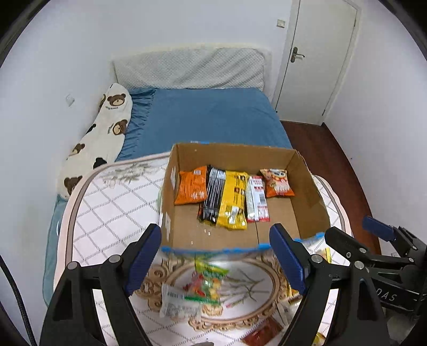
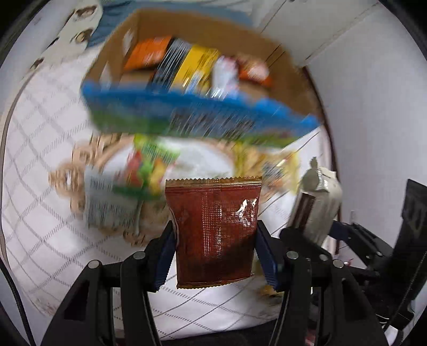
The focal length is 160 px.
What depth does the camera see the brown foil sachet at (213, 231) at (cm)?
approx. 10.5 centimetres
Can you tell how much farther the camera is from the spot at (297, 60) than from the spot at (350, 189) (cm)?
approx. 20.6 centimetres
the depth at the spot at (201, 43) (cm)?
approx. 26.7 centimetres
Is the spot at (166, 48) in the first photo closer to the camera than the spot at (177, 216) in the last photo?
no
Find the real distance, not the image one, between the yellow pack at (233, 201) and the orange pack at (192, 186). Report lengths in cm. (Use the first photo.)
approx. 10.0 centimetres
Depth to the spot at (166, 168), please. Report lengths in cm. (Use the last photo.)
approx. 23.3 centimetres
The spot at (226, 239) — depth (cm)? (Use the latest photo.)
approx. 10.5 centimetres
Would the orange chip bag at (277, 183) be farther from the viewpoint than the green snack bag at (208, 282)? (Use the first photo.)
yes
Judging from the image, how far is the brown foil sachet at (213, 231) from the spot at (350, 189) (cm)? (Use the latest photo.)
approx. 188.7 centimetres
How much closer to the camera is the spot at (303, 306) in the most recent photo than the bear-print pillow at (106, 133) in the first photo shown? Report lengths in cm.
88.1 centimetres
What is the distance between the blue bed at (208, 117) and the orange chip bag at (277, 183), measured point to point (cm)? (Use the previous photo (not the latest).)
approx. 87.1 centimetres
